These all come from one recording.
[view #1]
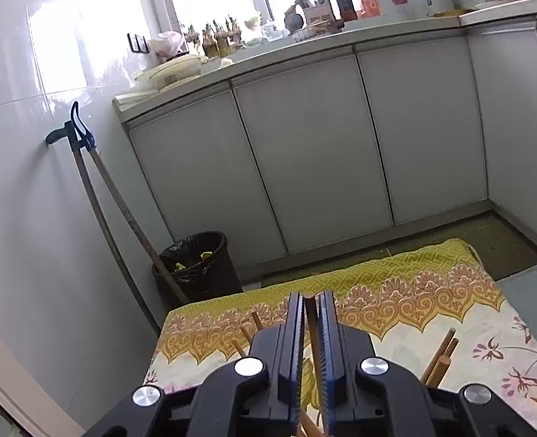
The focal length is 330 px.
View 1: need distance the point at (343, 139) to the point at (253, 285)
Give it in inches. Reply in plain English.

Close to 24.4 inches.

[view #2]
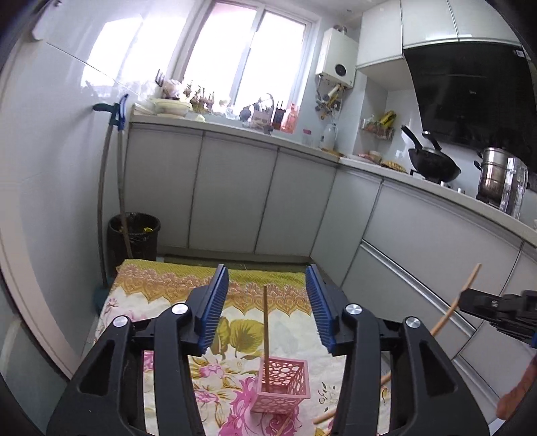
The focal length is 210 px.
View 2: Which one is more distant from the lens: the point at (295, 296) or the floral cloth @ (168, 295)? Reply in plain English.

The point at (295, 296) is more distant.

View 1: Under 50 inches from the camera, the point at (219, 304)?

yes

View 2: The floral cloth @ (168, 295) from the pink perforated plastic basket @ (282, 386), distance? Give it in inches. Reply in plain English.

13.3 inches or so.

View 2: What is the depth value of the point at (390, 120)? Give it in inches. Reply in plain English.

Approximately 51.9 inches.

